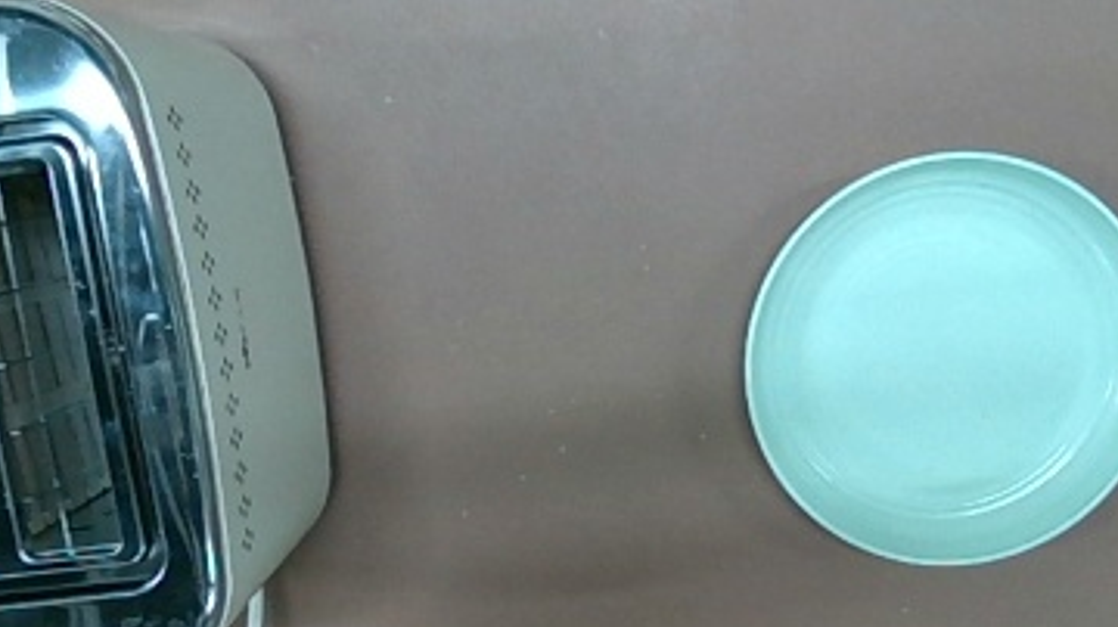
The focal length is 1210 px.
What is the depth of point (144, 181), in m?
0.404
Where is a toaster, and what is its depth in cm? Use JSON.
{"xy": [79, 172], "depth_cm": 39.9}
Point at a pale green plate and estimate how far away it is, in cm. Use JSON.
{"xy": [954, 352], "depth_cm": 58.5}
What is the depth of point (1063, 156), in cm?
57.4
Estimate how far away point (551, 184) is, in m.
0.579
